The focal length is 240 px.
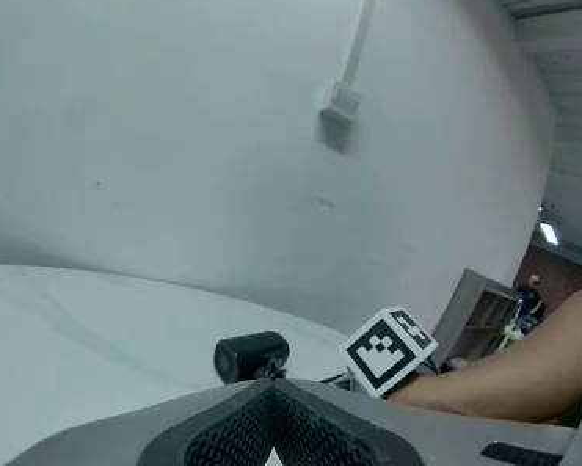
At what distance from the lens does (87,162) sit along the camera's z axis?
1.385ft

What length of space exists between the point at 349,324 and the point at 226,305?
503 mm

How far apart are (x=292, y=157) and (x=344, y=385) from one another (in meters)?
0.529

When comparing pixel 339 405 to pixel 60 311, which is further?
pixel 60 311

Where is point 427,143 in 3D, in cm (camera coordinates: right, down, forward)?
(47.8, -32.0, 77.5)

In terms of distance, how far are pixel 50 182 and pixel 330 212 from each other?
732 millimetres

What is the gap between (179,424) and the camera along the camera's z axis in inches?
2.25

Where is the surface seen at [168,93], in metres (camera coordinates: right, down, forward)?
(-0.265, -0.324, 0.462)

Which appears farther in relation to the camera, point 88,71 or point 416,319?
point 416,319

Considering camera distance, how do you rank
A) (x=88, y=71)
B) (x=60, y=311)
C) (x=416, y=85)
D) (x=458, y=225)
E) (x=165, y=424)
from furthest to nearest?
1. (x=458, y=225)
2. (x=416, y=85)
3. (x=88, y=71)
4. (x=60, y=311)
5. (x=165, y=424)

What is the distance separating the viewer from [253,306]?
61.8 cm

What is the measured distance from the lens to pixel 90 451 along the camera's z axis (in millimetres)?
34

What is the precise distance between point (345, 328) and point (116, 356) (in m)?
0.772

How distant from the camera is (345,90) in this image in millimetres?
574

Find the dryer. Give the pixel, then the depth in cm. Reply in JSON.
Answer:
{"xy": [250, 355], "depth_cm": 32.7}

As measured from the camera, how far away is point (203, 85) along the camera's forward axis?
48.7 centimetres

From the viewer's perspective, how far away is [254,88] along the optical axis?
534 mm

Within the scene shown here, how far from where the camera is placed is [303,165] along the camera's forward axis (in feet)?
2.061
